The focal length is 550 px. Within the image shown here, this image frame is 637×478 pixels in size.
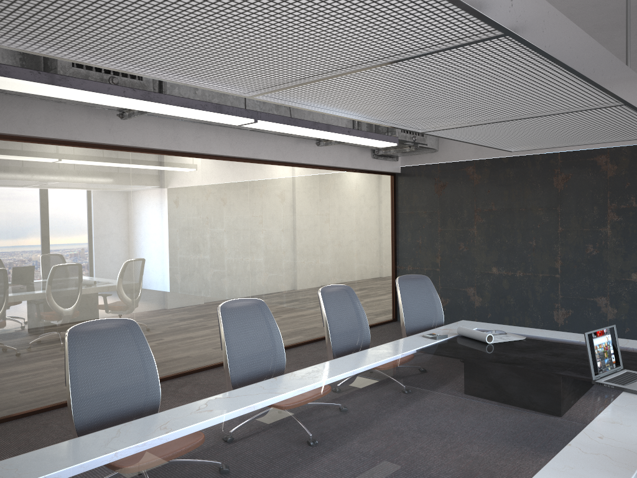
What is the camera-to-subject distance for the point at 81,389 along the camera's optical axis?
2677 millimetres

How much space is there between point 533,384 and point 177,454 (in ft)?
6.40

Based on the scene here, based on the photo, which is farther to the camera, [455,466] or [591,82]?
[591,82]

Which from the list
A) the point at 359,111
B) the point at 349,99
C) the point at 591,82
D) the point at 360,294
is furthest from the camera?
the point at 360,294

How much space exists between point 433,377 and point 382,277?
565cm

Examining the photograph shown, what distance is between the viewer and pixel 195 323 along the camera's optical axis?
20.2 ft

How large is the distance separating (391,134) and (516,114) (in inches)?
128

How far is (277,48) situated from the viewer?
2064 millimetres

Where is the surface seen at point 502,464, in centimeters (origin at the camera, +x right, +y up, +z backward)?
(69, -84, -206)

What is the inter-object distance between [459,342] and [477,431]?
69.4 inches

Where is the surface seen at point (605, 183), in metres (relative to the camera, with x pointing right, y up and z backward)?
(3.62, 0.69, -6.96)

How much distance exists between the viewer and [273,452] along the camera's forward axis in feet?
7.24

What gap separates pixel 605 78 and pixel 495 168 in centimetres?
535

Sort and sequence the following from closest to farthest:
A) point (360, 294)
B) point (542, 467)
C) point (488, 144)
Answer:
point (542, 467), point (488, 144), point (360, 294)

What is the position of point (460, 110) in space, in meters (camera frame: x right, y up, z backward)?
(0.85, 0.77, -3.29)

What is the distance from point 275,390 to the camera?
300cm

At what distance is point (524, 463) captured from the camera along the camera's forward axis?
2.07 metres

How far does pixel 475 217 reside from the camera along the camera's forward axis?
815 centimetres

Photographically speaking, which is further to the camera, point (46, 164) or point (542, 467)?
point (46, 164)

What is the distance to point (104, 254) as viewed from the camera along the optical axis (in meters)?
5.36

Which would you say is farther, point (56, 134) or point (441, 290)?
point (441, 290)

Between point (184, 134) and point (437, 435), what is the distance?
4.48 metres

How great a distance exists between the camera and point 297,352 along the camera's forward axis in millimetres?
7046
